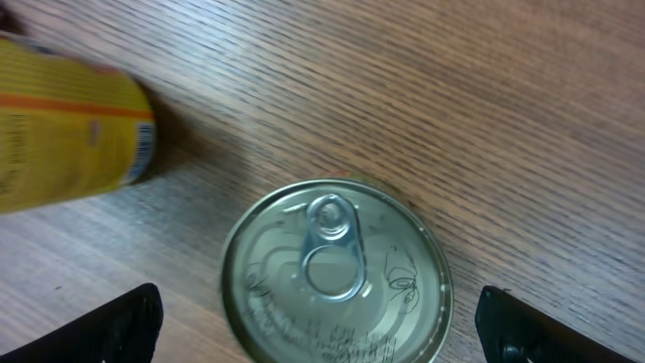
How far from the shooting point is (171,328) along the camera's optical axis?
0.154m

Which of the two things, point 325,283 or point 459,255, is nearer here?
point 325,283

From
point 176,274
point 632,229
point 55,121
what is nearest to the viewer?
point 55,121

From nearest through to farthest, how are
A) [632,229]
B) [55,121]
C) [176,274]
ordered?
[55,121]
[632,229]
[176,274]

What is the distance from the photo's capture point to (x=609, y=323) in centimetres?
12.3

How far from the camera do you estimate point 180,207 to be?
0.476ft

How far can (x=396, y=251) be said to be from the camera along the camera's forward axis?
102 millimetres

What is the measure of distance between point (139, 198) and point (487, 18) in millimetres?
160

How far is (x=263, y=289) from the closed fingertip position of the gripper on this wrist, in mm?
25

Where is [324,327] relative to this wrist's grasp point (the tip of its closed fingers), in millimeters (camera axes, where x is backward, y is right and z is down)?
(-14, 2, 14)

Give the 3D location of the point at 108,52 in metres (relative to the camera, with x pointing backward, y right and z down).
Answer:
(-0.141, -0.092, -0.056)

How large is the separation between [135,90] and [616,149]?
0.182 m

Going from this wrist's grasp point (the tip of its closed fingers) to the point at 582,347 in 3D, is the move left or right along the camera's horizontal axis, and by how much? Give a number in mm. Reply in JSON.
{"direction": "right", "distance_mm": 50}

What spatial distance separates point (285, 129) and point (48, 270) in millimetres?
141

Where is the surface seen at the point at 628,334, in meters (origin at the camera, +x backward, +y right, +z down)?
(-0.123, 0.116, 0.058)

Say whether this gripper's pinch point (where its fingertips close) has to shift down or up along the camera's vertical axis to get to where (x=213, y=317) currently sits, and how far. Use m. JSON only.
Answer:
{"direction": "down", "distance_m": 0.028}

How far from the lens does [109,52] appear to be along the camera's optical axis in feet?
0.464

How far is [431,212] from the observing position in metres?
0.128

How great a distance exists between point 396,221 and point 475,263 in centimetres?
5.0

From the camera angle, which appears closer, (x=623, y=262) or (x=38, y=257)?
(x=623, y=262)

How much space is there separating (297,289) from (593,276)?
0.111m

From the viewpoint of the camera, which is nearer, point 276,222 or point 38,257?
point 276,222

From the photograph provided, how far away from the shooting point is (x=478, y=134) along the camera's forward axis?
122 millimetres

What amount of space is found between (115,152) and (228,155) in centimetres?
4.1

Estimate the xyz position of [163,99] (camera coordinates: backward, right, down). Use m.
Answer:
(-0.140, -0.067, -0.035)

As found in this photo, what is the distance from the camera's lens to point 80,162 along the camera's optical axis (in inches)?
4.05

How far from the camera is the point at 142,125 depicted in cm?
12.8
